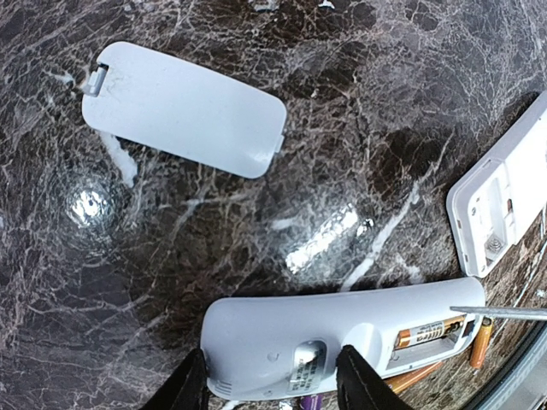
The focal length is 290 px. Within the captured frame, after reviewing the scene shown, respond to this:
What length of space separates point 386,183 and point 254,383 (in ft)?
0.290

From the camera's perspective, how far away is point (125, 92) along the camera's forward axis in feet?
0.233

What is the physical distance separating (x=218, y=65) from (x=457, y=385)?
0.264 meters

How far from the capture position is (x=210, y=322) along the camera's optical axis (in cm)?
9.2

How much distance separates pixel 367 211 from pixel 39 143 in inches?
4.70

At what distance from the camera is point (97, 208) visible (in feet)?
0.275

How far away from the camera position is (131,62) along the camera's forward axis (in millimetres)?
70

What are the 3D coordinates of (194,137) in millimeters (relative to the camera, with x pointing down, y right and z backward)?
(-20, -21, -83)

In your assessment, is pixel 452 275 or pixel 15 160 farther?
pixel 452 275

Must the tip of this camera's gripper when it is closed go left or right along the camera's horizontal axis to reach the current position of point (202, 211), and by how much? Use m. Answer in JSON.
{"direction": "left", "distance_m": 0.023}

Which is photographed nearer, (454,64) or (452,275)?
(454,64)

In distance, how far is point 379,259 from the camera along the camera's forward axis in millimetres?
114

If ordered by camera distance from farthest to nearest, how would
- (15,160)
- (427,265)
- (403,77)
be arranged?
(427,265) > (403,77) > (15,160)

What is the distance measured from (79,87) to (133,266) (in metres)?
0.062

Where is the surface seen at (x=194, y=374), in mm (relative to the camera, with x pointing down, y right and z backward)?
(49, -21, -73)

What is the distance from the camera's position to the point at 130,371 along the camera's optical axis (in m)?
0.098

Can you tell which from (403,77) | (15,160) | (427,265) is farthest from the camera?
(427,265)

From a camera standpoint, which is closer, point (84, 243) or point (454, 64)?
point (84, 243)

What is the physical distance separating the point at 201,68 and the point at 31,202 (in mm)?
72

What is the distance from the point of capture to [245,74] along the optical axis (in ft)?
0.285

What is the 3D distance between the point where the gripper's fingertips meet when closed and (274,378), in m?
0.006

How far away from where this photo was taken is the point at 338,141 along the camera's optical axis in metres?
0.099

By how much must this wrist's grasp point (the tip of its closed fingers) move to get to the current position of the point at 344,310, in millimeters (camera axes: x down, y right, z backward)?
(-17, 26, -6)

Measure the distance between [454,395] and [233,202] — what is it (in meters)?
0.241

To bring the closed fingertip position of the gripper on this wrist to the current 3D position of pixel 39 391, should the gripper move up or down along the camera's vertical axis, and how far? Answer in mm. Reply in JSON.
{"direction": "down", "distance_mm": 34}

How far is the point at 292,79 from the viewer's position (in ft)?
0.297

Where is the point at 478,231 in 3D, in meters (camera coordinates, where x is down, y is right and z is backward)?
(0.011, 0.097, -0.110)
